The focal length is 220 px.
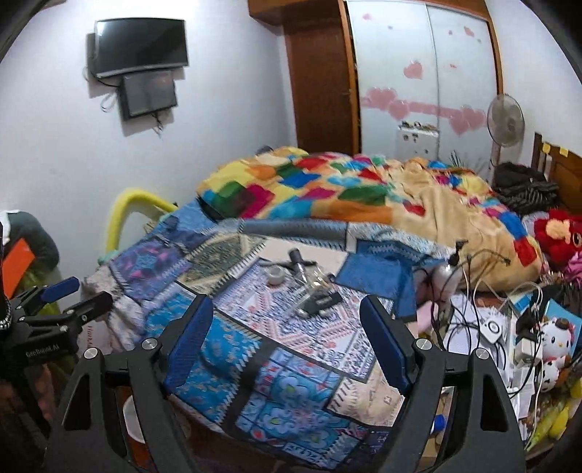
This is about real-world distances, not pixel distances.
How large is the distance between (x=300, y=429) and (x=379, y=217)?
51.0 cm

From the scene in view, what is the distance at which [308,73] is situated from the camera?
2.21 m

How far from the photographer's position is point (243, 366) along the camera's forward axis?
31.1 centimetres

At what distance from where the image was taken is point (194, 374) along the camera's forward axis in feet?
1.12

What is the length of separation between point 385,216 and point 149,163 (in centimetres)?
135.3

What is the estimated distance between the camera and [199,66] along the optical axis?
126.2 cm

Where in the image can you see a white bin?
[133,418]

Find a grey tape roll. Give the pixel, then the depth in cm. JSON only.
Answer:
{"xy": [276, 275], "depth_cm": 45.3}

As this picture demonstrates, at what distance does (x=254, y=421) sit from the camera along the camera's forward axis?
27.8cm

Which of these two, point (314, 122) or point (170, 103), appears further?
point (314, 122)

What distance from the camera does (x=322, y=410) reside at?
24.7 centimetres

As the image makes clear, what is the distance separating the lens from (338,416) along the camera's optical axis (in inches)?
9.24

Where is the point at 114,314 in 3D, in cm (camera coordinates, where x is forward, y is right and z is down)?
(39.8, -40.2, 17.6)

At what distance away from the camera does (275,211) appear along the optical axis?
2.368 feet

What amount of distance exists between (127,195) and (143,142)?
34.9cm

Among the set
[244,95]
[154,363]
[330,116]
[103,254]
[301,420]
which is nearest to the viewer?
[154,363]

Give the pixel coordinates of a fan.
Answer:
(506, 120)

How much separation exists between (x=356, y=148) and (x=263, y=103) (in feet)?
3.68

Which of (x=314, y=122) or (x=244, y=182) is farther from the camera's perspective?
(x=314, y=122)

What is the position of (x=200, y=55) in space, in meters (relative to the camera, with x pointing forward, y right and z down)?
(1.224, -0.657, -1.452)

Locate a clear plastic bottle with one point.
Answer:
[314, 287]
